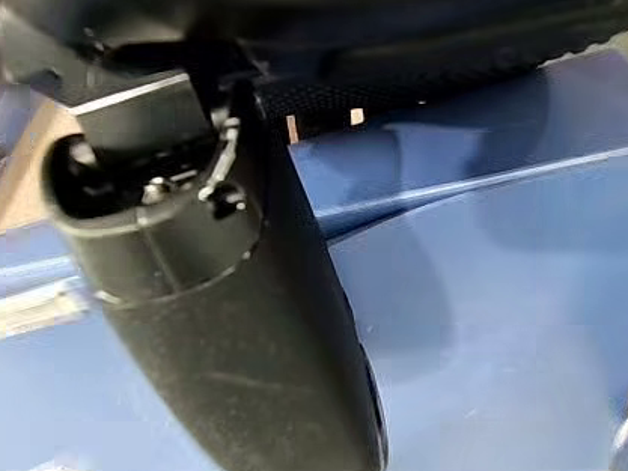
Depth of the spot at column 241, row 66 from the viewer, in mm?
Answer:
Somewhere near 61 millimeters.
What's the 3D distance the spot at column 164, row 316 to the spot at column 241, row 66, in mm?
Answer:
Just about 35 millimeters.
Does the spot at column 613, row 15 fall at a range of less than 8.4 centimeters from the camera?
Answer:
yes
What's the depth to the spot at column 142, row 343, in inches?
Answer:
Roughly 2.5 inches.
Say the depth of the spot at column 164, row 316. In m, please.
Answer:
0.062 meters or so.
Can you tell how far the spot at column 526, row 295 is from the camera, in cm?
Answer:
I'd say 12.3 centimeters.
